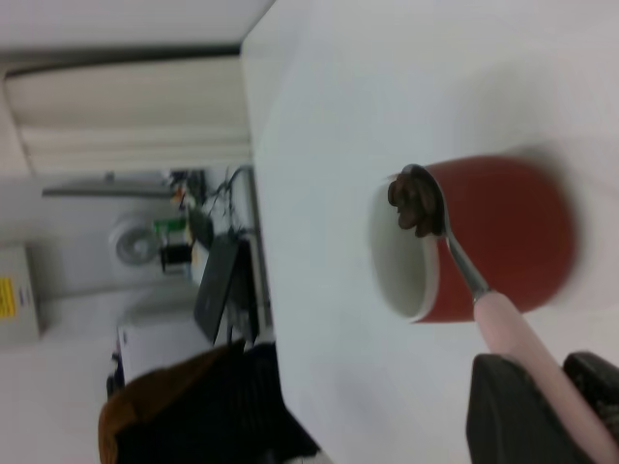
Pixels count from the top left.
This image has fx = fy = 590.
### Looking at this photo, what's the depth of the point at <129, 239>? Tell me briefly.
It's 2.587 m away.

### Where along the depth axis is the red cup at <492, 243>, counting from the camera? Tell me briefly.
I'd estimate 0.287 m.

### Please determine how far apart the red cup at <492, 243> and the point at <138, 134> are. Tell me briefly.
Roughly 0.722 m in a straight line.

